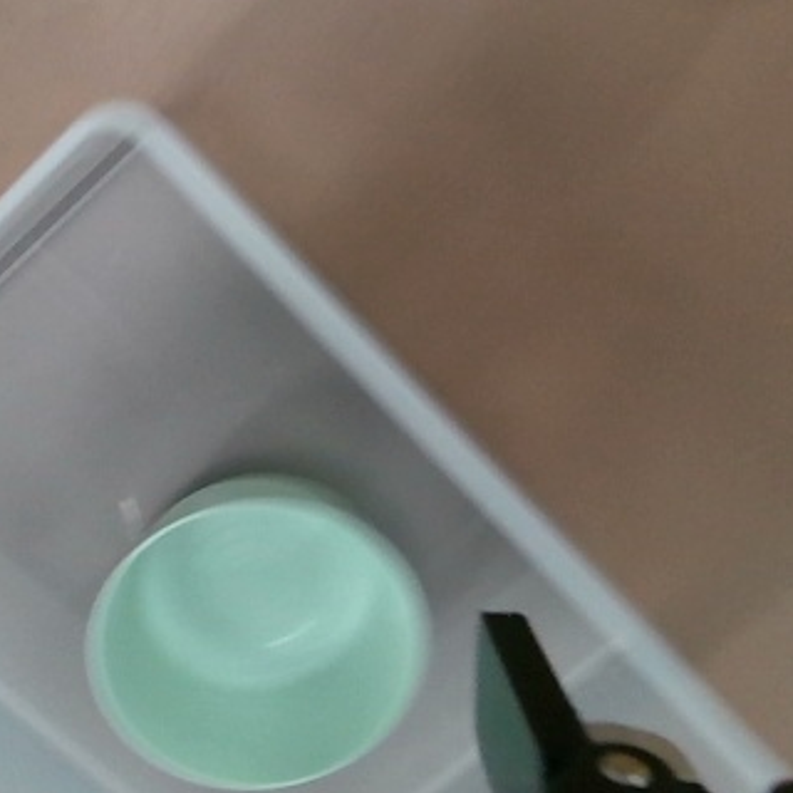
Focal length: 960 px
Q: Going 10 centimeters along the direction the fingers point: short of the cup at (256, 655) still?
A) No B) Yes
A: B
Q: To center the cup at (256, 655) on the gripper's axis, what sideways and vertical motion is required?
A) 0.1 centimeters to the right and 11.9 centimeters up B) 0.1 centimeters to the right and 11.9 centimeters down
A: B
